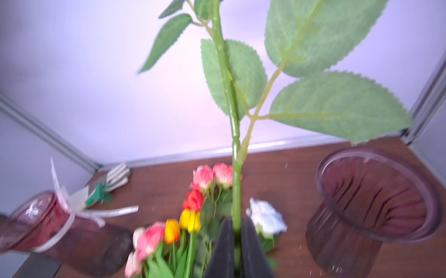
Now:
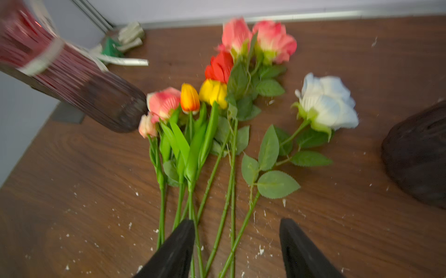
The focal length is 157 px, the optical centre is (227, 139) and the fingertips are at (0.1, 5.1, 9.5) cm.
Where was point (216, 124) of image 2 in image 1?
[194, 248]
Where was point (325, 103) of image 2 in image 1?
[263, 219]
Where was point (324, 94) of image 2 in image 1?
[262, 213]
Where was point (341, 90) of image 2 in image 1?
[270, 208]
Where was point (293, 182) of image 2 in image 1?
out of view
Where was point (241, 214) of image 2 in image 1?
out of view
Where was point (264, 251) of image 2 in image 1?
out of view
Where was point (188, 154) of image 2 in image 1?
out of view
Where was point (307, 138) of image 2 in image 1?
[262, 244]
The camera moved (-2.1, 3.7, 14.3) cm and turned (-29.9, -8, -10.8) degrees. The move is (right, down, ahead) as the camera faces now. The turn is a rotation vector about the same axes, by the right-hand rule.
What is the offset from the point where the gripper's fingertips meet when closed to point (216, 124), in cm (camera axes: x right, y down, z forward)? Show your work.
In image 1: (194, 248)
Lens distortion: small, but non-square pixels can throw off triangulation
Depth by eye ~ 27.0 cm
Right of the camera ~ -1.9 cm
Down from the camera ~ -2.4 cm
Offset = (right, down, depth) - fingertips = (-1.9, -2.4, 27.0) - (0.1, 5.1, 9.5) = (-2.0, -7.5, 17.5) cm
Between the fingers? no
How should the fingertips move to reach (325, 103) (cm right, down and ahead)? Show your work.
In image 1: (263, 219)
Lens distortion: small
With the camera's turn undone = (263, 219) rotated by (29.9, 8, 10.8) degrees = (274, 139)
Parallax in x = 274 - 325 = -51 px
Pixels from centre = 274 - 227 = 47 px
Depth = (focal length * move right - pixels from centre * move ahead) / parallax = (157 * (-2.1) - 47 * 14.3) / (-51) = (-329.7 - 672.1) / (-51) = -1001.8 / (-51) = 19.6 cm
Right of the camera ~ 12.2 cm
Down from the camera ~ -4.1 cm
Offset = (right, down, depth) - fingertips = (12.2, -4.1, 19.6) - (0.1, 5.1, 9.5) = (12.1, -9.2, 10.1) cm
Between the fingers? no
